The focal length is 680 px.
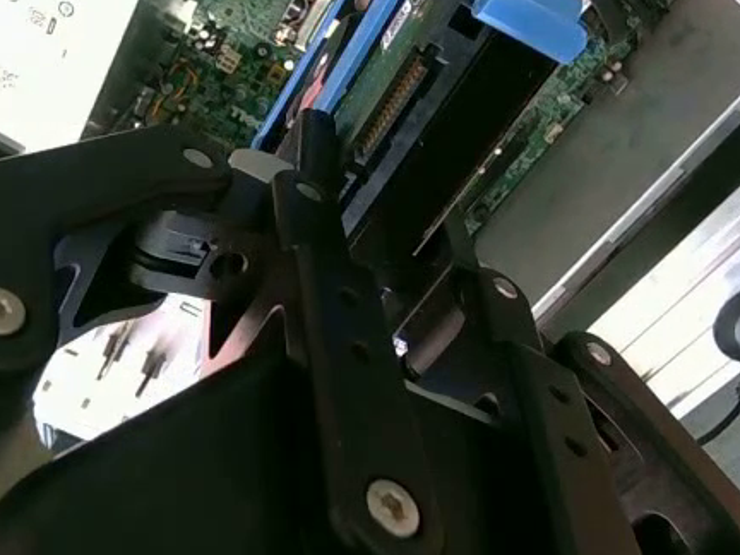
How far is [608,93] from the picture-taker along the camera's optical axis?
0.423 m

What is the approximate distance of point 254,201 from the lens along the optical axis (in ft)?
0.376

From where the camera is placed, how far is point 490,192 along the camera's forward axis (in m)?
0.476

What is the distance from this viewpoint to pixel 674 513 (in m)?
0.103

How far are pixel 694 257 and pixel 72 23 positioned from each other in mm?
460

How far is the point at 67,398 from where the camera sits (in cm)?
63.2

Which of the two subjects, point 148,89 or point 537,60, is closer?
point 537,60

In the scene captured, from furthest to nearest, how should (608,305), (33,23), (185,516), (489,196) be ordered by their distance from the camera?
(489,196) > (608,305) > (33,23) > (185,516)

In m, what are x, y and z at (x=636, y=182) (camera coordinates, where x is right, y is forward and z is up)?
(0.133, 0.349, 0.048)

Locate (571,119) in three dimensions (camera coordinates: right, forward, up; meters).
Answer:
(0.130, 0.445, 0.103)

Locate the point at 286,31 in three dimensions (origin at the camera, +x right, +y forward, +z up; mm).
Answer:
(-52, 410, 153)

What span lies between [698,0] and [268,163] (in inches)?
14.02

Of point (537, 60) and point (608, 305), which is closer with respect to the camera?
point (537, 60)

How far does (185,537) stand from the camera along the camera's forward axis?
0.204ft

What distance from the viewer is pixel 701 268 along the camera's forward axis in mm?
534

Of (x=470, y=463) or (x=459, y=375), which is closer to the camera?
(x=470, y=463)

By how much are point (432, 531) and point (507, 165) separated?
0.413 m

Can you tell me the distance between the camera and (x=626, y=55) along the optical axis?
1.380ft

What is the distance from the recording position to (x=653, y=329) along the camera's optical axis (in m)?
0.569

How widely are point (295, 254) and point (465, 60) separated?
2.08 inches

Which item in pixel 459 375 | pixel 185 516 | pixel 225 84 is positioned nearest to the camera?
pixel 185 516

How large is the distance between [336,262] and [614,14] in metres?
0.307

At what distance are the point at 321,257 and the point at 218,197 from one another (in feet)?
0.076
